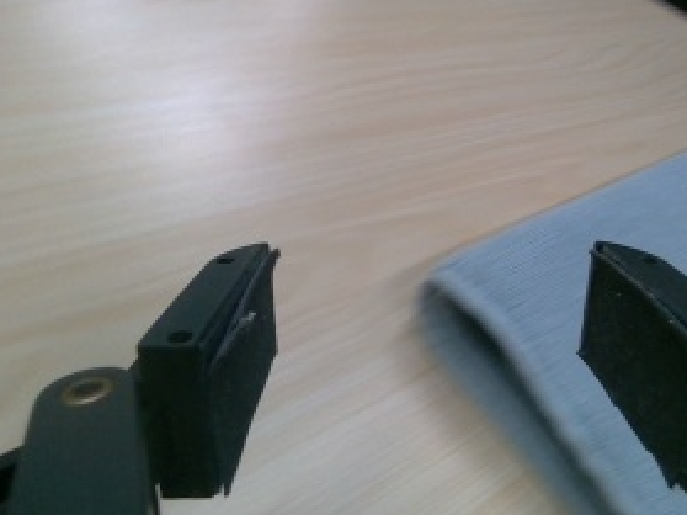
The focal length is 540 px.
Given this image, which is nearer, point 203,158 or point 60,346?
point 60,346

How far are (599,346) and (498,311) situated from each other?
11.2 centimetres

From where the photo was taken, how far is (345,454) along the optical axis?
176 millimetres

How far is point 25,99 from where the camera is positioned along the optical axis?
0.857 feet

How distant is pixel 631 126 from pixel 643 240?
0.505ft

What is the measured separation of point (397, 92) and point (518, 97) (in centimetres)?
9.2

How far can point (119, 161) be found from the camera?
9.65 inches

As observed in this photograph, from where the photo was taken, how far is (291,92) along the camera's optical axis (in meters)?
0.310

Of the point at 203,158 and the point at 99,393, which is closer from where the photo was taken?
the point at 99,393

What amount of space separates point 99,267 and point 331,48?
224 mm

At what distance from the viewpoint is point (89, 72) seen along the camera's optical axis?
28.5 centimetres

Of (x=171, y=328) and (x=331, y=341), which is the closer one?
(x=171, y=328)

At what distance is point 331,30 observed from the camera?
0.373 metres

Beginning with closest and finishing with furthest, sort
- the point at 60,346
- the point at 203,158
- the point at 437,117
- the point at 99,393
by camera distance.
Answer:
1. the point at 99,393
2. the point at 60,346
3. the point at 203,158
4. the point at 437,117

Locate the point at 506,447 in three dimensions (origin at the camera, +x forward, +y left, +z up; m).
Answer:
(0.186, -0.058, -0.067)

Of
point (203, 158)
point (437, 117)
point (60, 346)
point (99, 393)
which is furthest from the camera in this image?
point (437, 117)

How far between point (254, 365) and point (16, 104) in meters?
0.234

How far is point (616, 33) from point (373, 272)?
429mm

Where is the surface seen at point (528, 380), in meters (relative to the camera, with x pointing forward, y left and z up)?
(0.195, -0.069, -0.046)

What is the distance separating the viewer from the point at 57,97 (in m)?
0.267

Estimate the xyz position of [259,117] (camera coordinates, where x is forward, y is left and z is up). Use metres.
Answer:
(0.288, 0.044, 0.075)

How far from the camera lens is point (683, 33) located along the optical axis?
1.773 feet

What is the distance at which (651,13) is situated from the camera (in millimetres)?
564
